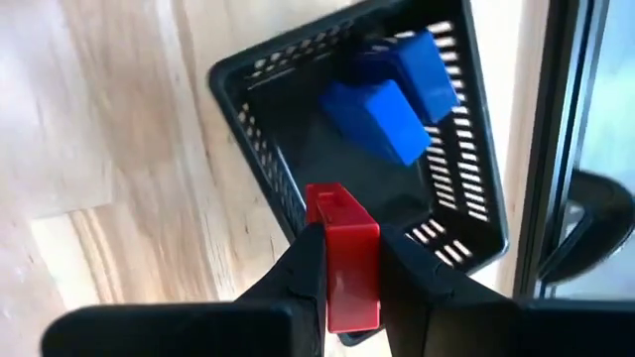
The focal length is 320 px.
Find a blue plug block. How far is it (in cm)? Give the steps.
Position in the image: (369, 109)
Edge pixels: (354, 87), (408, 165)
Size in pixels = √((408 − 354)² + (165 − 87)²) = 95 px
True size ≈ 4.0 cm
Distance = focal length × true size / size in pixels = 320 × 4.0 / 95 = 13.5 cm
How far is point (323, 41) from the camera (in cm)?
14.4
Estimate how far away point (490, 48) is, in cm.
20.7
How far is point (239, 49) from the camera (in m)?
0.161
